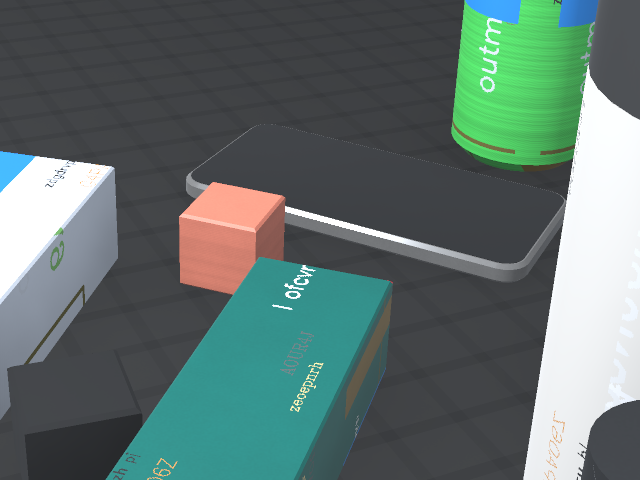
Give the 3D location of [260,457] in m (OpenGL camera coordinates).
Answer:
(-0.015, -0.055, -0.321)

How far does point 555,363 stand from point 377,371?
135mm

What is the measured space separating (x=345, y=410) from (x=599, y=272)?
0.422ft

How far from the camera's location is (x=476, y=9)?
531 millimetres

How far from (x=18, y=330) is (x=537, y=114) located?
0.25 m

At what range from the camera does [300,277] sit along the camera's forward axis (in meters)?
0.40

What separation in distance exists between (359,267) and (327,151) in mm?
86

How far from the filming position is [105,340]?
42.6 centimetres

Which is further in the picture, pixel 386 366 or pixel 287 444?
pixel 386 366

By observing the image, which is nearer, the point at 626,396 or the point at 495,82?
the point at 626,396

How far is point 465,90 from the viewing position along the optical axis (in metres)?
0.55

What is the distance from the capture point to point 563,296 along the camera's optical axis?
0.27 metres

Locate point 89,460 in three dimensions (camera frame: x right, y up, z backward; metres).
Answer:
(-0.063, -0.060, -0.344)

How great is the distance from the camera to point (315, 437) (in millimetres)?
329

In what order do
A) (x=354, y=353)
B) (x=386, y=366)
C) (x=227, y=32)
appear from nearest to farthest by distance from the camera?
(x=354, y=353), (x=386, y=366), (x=227, y=32)

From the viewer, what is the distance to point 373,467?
1.227 feet

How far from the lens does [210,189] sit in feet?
1.52

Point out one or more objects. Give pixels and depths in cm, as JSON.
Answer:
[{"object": "cube", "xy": [229, 236], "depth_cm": 44.3}]
